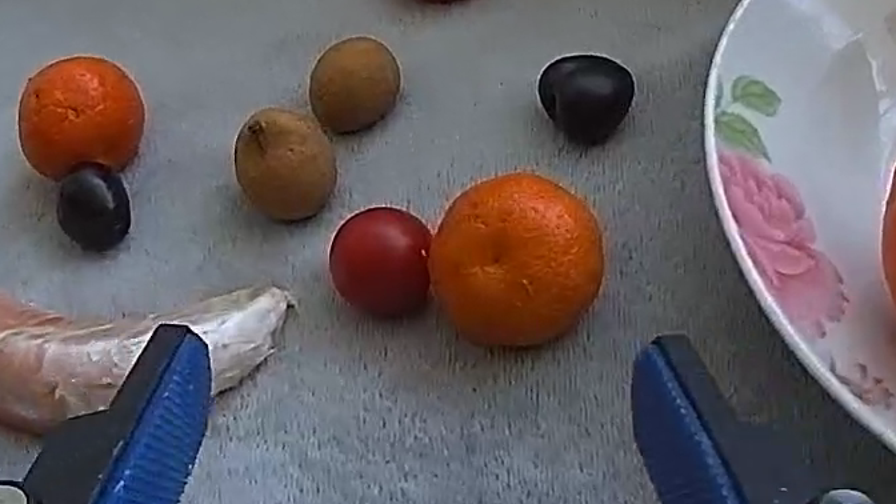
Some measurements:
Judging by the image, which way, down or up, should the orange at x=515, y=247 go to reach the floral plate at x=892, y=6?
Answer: up
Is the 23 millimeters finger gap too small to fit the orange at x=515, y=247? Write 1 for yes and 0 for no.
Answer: 1
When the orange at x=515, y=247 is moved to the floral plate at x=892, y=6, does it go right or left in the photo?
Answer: right
